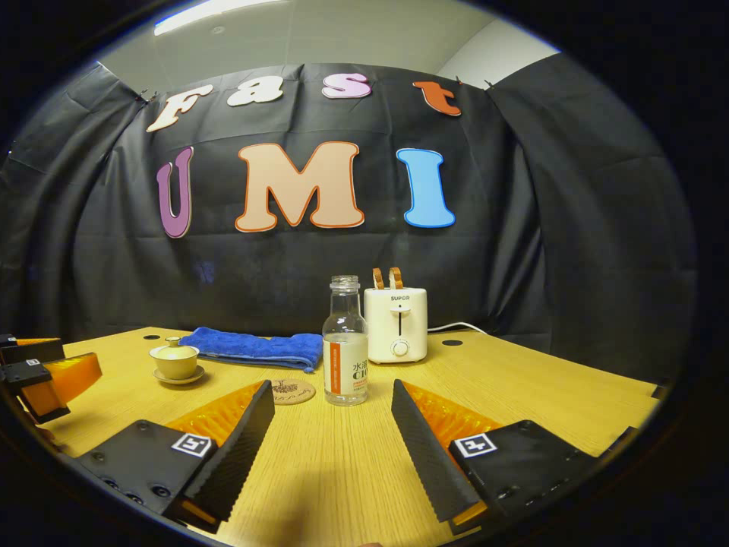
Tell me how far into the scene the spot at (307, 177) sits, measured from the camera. 65.6 cm
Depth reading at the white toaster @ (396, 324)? 47.2 cm
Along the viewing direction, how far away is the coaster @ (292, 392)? 33.1 cm
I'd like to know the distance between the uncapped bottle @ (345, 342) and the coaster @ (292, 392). 14.5 cm
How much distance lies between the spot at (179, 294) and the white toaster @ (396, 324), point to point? 69.8 cm
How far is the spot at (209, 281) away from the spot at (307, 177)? 48.1 cm
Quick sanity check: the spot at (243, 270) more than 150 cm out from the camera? nope
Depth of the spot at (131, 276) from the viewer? 56.2 cm
